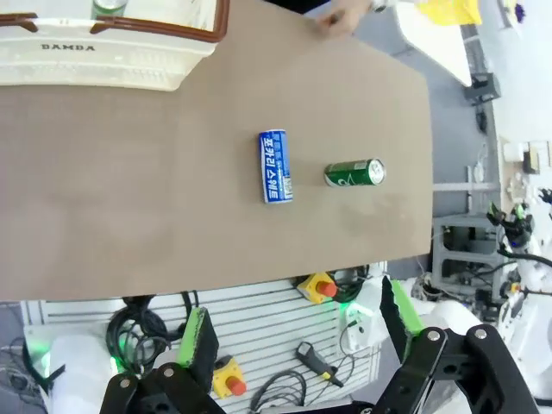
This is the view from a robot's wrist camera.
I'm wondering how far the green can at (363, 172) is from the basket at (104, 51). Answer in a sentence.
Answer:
Measured point to point, the basket at (104, 51) and the green can at (363, 172) are 0.482 m apart.
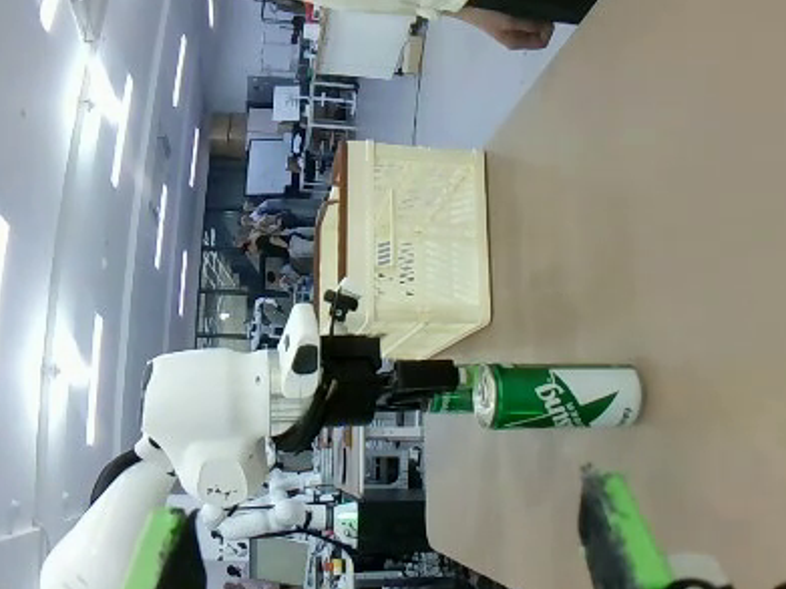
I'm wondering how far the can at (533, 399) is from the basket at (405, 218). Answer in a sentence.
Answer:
Measured point to point, the basket at (405, 218) and the can at (533, 399) are 0.453 m apart.
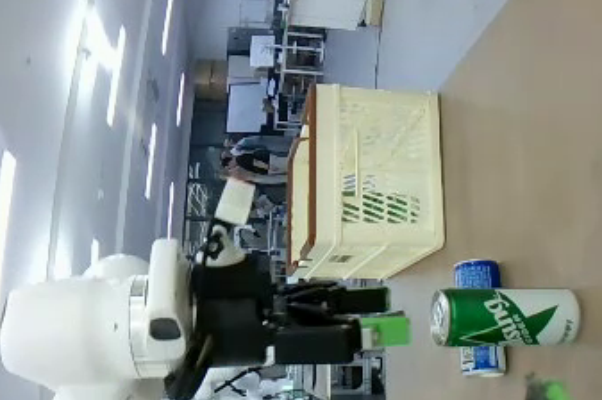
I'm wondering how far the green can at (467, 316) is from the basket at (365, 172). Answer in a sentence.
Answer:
Measured point to point, the basket at (365, 172) and the green can at (467, 316) are 0.434 m apart.
